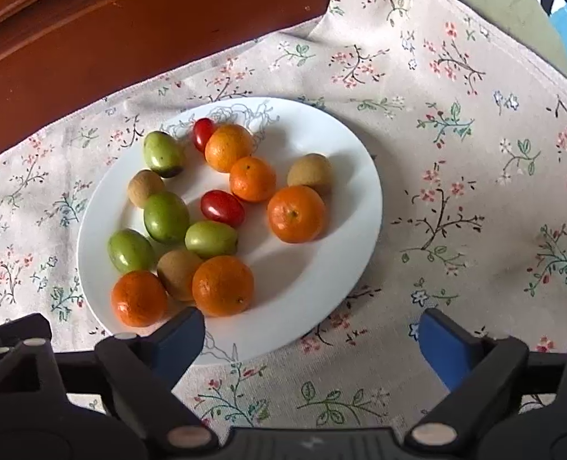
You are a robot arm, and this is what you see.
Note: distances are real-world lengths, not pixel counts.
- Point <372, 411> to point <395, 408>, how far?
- ~1.1 centimetres
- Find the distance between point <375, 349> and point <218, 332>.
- ~8.2 centimetres
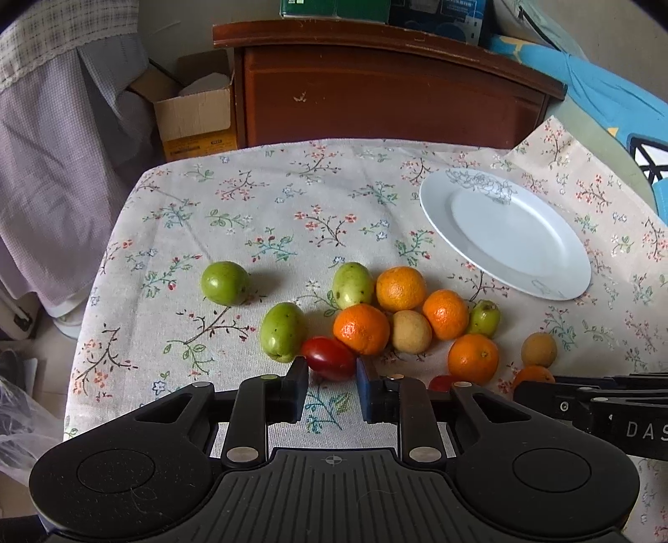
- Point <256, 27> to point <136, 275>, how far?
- ~26.1 centimetres
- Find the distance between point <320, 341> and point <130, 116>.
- ~43.8 centimetres
